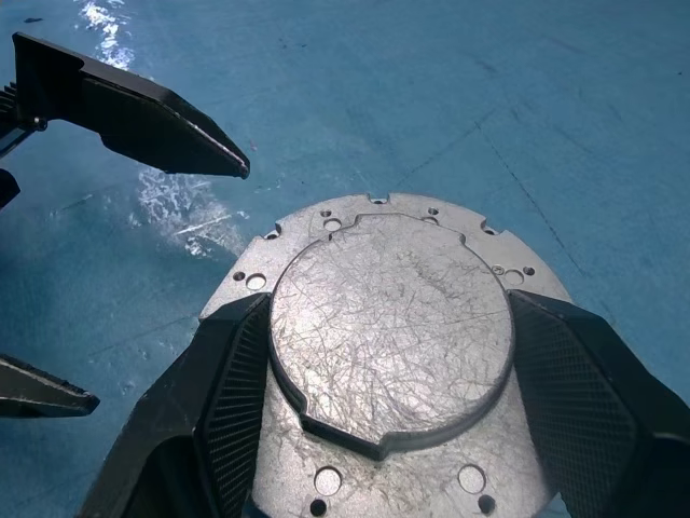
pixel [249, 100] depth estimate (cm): 20.9
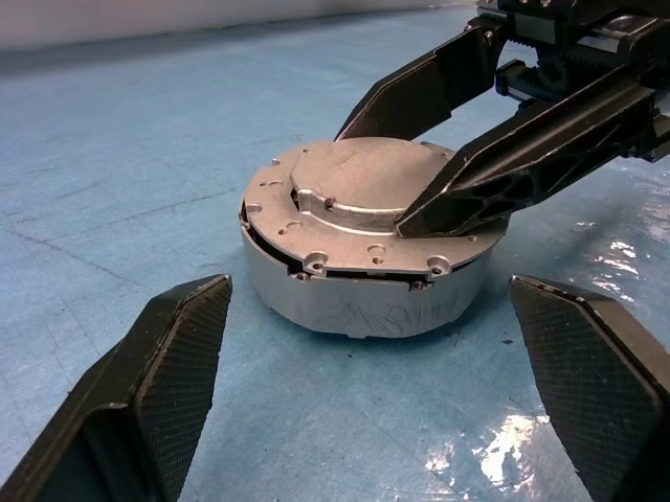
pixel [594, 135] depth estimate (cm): 11.3
